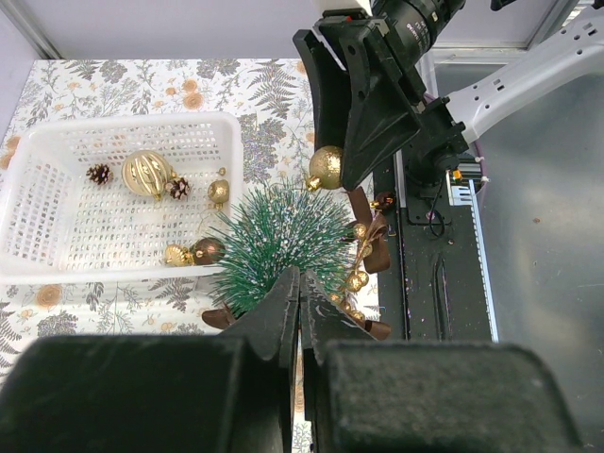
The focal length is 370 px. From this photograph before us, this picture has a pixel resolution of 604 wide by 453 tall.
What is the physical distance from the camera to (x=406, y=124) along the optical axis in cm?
30.0

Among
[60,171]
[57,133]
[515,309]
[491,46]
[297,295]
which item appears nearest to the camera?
[297,295]

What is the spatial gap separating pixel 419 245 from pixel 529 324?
0.643 feet

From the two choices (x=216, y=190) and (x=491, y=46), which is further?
(x=491, y=46)

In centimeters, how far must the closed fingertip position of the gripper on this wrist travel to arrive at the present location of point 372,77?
17.9

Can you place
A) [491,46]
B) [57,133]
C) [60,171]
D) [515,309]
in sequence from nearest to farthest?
[515,309]
[57,133]
[60,171]
[491,46]

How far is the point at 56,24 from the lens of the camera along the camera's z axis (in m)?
0.739

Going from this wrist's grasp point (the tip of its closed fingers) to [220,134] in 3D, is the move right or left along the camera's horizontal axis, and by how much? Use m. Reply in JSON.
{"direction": "left", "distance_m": 0.130}

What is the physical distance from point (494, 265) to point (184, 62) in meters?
0.707

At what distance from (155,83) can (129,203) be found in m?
0.272

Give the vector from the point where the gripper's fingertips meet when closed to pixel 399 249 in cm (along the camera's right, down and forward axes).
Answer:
(15.8, 1.3, 44.8)

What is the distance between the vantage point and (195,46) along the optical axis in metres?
0.783

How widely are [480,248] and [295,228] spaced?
1.556ft

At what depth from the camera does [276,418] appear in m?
0.061

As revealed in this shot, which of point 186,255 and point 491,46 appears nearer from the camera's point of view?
point 186,255

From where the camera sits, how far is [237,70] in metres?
0.750

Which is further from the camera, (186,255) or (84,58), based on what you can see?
(84,58)

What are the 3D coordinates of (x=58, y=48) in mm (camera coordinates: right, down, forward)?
(-532, -395, 792)

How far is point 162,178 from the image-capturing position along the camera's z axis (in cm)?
59.7

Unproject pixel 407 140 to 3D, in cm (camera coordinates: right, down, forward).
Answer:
(8.6, -7.4, 30.4)

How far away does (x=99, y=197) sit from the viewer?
645mm

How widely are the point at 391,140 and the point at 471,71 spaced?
55.9 cm

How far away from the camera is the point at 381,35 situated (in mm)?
247

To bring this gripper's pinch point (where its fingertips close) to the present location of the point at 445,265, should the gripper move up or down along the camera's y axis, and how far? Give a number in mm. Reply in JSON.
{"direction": "down", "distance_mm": 37}

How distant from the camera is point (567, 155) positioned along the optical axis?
65.1 centimetres

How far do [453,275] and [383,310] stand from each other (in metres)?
0.124

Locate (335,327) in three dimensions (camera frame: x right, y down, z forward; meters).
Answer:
(0.008, 0.023, 0.086)
